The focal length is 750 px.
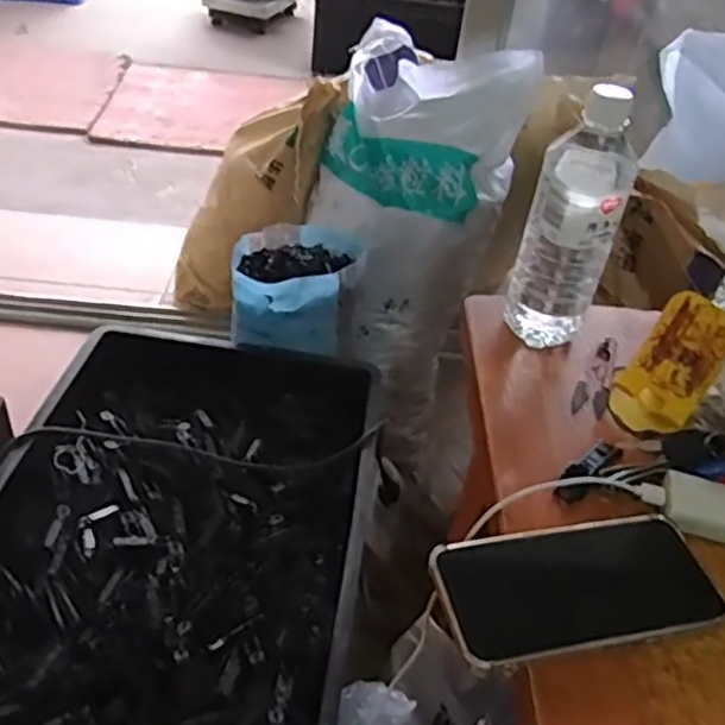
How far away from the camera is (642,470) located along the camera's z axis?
52.9 centimetres

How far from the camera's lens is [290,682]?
2.503 feet

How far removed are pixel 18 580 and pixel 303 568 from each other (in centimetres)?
30.5

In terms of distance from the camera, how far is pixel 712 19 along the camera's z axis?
1.66 metres

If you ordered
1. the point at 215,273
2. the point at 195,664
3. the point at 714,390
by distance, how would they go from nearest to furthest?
the point at 714,390
the point at 195,664
the point at 215,273

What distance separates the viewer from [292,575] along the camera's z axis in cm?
84.6

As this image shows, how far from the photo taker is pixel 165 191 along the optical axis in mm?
2126

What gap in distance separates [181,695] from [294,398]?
42.7 centimetres

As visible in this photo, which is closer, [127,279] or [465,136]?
[465,136]

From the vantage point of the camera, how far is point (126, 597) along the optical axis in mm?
791

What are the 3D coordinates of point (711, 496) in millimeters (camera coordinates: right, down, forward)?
(232, 89, 500)

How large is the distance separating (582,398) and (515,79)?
29.30 inches

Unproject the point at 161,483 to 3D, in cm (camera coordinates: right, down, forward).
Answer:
(-24.4, 14.6, 91.0)

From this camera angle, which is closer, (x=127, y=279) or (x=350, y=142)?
(x=350, y=142)

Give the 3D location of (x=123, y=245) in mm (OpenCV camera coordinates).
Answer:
(-608, -297, 1904)

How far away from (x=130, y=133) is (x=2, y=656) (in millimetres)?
1996

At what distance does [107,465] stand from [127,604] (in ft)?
0.67

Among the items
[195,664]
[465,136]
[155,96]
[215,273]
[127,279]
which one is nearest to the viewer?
[195,664]

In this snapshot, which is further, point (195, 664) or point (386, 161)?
point (386, 161)

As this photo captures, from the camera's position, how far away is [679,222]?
1.12m

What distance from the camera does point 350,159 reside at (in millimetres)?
1222

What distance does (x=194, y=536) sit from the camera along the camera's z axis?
0.88 metres

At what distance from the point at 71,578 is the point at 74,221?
1.38 meters
